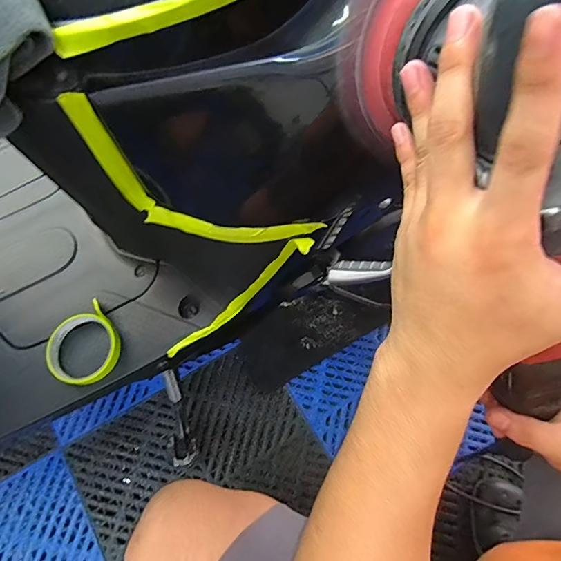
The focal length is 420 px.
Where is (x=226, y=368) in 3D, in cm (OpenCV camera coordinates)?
(-10.3, 16.9, 81.3)

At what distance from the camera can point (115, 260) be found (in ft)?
1.866

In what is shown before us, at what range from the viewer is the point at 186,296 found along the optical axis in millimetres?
544

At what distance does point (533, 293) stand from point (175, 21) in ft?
0.817

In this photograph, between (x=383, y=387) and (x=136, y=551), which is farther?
(x=136, y=551)

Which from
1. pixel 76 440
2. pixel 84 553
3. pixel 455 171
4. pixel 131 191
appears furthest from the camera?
pixel 76 440

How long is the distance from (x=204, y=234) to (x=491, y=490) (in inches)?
25.87

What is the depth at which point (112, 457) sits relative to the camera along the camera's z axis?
2.452ft

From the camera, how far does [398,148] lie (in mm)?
261

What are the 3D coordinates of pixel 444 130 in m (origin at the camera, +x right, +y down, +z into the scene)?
(0.074, -0.068, 0.192)

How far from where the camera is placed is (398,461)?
0.760 feet

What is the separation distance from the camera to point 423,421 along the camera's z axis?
0.227 m

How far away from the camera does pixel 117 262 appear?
56.8 centimetres

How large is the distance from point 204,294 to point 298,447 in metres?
0.388

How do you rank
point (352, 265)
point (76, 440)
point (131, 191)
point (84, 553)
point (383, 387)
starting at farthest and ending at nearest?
point (76, 440) > point (84, 553) > point (352, 265) > point (131, 191) > point (383, 387)

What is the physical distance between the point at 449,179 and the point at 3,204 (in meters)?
0.634

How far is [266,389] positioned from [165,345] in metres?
0.324

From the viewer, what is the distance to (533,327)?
0.201 m

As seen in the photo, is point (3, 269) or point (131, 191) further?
point (3, 269)

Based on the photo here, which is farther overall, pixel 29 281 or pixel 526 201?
pixel 29 281

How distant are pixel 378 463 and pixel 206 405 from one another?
595 mm

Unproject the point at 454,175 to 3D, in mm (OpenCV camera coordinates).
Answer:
(81, -48, 196)

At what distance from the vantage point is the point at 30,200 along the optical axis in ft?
1.996
